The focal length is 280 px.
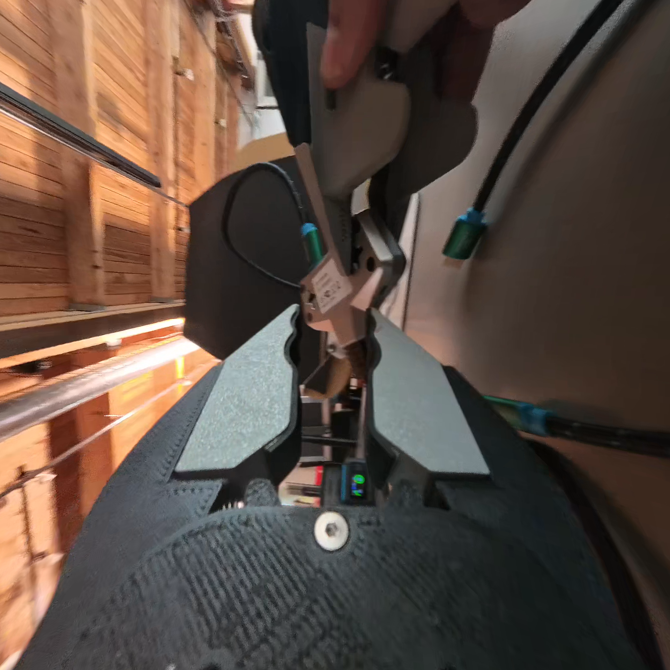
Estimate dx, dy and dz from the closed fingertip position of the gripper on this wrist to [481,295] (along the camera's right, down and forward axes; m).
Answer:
(0.097, -0.011, 0.033)

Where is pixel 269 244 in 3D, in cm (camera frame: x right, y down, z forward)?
(-8.9, -12.3, 38.0)

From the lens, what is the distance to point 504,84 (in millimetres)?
180

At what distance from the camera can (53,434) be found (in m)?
2.74

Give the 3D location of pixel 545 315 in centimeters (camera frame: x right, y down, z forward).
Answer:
(9.6, -0.9, 12.8)

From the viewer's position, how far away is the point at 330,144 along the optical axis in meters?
0.12

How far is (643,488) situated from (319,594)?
0.10m

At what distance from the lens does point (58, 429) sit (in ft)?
9.13

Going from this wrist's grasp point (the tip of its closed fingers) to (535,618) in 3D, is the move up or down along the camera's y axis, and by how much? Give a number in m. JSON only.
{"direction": "down", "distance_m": 0.056}

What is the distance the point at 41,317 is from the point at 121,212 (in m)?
1.63

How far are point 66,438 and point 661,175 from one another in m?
4.15

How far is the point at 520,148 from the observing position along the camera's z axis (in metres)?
0.16

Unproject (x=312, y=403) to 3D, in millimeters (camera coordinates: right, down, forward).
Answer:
(-70, 209, 858)

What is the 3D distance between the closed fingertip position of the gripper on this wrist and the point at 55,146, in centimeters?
385.0

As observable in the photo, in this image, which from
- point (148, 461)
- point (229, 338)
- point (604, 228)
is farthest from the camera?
point (229, 338)

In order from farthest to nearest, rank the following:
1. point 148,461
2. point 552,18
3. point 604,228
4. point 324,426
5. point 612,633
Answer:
point 324,426, point 552,18, point 604,228, point 148,461, point 612,633

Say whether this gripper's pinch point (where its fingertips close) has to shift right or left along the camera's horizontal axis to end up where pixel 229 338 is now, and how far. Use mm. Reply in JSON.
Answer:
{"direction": "left", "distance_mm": 167}

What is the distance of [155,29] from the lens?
3481mm

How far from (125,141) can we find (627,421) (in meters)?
4.74

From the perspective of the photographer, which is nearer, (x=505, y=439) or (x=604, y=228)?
(x=505, y=439)

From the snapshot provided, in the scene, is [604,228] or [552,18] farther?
[552,18]

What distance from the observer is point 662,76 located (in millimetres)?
88

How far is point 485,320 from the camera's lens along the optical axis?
178 mm

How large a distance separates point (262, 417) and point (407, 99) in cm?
11.2

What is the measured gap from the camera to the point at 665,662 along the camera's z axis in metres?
0.07

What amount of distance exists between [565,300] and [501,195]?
3.52 inches

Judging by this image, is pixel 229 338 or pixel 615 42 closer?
pixel 615 42
